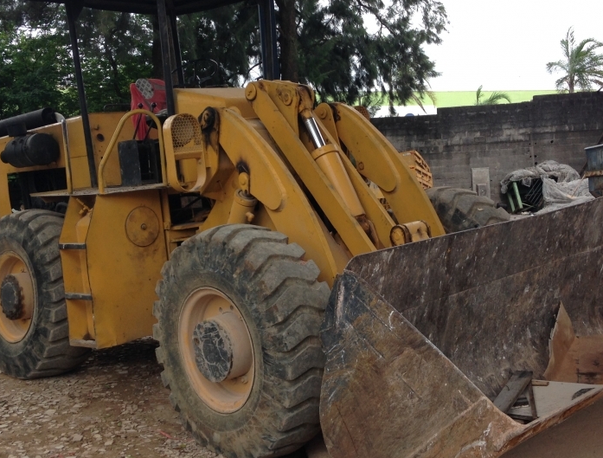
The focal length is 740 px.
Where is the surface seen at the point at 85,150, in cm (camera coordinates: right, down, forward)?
(-159, -58, 547)

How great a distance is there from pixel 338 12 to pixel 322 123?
1068 centimetres

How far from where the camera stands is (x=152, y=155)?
4.97 m

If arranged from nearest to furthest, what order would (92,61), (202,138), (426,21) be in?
(202,138)
(92,61)
(426,21)

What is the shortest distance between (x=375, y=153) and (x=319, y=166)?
2.50ft

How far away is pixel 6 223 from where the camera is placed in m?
5.62

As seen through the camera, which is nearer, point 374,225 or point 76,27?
point 374,225

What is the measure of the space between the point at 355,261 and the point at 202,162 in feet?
4.86

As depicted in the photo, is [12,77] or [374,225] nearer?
[374,225]

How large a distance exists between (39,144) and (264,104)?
79.3 inches

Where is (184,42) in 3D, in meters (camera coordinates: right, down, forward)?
(-1.80, -2.87, 11.47)

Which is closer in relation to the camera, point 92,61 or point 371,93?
point 92,61

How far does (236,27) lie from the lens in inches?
526

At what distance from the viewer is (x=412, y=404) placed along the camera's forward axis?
291 cm

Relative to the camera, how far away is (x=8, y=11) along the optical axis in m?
13.6

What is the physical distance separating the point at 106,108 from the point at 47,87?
12.6 metres

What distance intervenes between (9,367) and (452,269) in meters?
3.63

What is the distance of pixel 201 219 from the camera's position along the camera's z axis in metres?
4.94

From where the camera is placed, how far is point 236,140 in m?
4.17

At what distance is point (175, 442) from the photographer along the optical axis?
4.14m

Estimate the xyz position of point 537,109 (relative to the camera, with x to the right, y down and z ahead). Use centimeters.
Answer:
(558, -282, 1744)

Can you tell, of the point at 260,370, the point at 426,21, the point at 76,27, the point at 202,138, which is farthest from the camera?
the point at 426,21

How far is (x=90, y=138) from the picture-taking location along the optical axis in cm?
528
